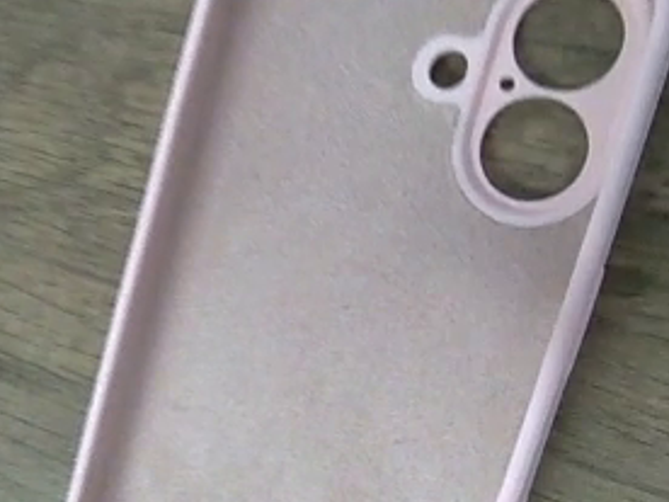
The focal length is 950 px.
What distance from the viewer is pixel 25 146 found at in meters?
0.188

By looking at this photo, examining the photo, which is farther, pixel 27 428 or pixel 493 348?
pixel 27 428

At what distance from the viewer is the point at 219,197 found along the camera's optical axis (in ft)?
0.555

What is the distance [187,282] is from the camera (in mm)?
170

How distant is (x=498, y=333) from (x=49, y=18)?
108mm

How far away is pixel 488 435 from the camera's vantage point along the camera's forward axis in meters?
0.152

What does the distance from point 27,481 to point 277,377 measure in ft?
0.199

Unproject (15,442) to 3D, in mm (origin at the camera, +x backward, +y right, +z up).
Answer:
(-185, -65, -39)

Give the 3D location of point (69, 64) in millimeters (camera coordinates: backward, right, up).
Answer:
(-186, -52, 37)

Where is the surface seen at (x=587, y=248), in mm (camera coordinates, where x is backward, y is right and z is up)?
(-142, 37, 0)

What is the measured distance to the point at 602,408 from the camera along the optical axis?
0.150m

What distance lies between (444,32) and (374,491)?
0.076 meters

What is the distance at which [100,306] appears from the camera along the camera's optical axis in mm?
180

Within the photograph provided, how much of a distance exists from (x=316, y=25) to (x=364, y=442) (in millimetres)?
71

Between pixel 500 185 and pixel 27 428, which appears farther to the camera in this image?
pixel 27 428

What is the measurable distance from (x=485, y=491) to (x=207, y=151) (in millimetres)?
75

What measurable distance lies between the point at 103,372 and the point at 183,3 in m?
0.070

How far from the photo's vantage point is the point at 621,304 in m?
0.150

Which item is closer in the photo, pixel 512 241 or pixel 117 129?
pixel 512 241

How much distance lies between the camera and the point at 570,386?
0.152 meters

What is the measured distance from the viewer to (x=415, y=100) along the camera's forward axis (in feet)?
0.523
